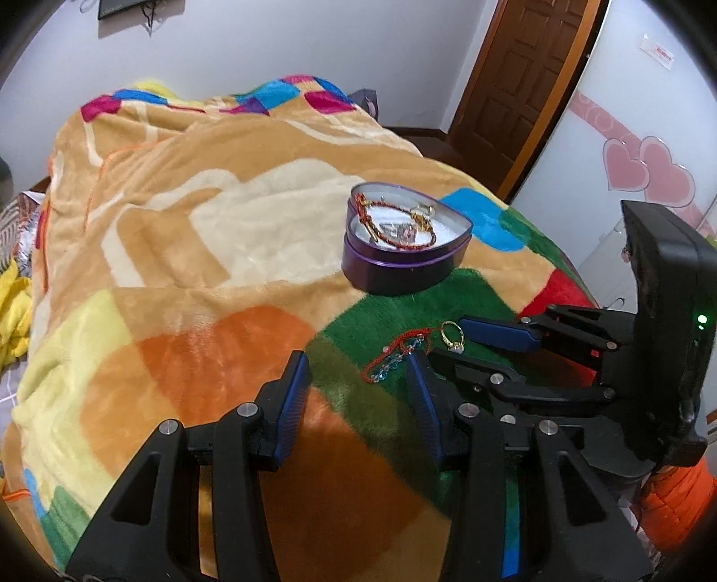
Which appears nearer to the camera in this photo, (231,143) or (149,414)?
(149,414)

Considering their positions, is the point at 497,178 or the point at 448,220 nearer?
the point at 448,220

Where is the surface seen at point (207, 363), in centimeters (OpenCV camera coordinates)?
(-7.8, 3.9, 12.3)

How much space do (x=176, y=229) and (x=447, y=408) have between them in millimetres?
215

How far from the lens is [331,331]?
0.159 meters

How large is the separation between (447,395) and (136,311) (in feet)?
0.491

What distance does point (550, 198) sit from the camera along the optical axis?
0.936 m

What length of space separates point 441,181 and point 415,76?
1.767m

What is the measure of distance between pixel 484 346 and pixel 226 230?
0.204m

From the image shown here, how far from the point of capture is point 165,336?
4.48 inches

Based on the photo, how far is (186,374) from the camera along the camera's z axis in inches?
4.22

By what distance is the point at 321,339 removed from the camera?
0.507 ft

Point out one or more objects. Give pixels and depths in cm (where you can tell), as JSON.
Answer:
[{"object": "multicoloured fleece blanket", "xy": [202, 269], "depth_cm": 16.9}, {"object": "brown door", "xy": [516, 67]}, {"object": "tin", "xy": [403, 269], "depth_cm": 16.6}, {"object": "ring", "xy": [457, 346]}]

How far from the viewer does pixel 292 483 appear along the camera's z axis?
0.086m

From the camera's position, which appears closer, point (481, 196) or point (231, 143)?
point (231, 143)

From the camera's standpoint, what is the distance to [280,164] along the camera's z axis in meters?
0.250

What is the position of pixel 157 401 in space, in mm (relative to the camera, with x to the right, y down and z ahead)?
(-84, 47, 85)

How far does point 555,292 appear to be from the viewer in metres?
0.205
